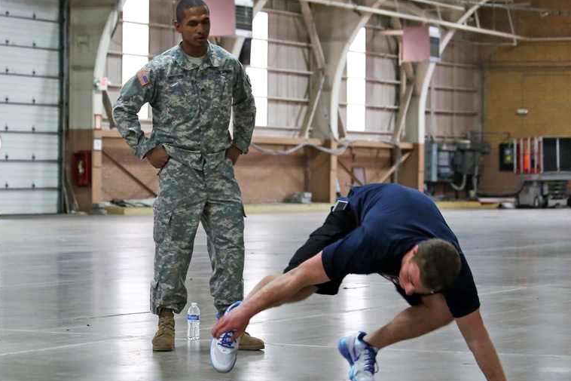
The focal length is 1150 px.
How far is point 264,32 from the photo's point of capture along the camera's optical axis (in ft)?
117

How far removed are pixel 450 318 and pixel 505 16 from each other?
4085 cm

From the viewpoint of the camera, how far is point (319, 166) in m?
38.0

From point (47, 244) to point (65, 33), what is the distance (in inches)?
582

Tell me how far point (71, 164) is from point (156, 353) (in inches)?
987

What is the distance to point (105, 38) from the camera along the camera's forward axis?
98.1ft

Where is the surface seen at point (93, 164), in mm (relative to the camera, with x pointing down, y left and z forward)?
(-675, 5049, 30125)

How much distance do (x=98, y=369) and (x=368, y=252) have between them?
5.49ft

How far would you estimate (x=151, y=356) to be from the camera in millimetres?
6075

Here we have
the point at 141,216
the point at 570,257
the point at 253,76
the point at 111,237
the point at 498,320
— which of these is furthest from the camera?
the point at 253,76

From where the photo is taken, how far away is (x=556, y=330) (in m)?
7.30

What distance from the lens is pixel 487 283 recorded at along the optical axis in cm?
1079

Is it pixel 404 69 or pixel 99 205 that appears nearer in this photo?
pixel 99 205

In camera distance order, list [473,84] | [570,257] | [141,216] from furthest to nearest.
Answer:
[473,84] > [141,216] > [570,257]

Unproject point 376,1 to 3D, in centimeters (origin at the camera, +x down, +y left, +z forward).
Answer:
(-600, -288, 3660)

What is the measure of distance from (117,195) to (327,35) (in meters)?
9.70

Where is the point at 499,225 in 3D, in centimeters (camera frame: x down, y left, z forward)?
(75, -453, 2451)

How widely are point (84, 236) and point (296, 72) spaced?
19.0m

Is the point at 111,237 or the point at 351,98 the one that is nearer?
the point at 111,237

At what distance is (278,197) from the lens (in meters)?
37.2

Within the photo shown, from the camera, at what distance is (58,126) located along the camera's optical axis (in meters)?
30.9

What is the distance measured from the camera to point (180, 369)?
565 centimetres

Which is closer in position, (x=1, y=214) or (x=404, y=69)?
(x=1, y=214)
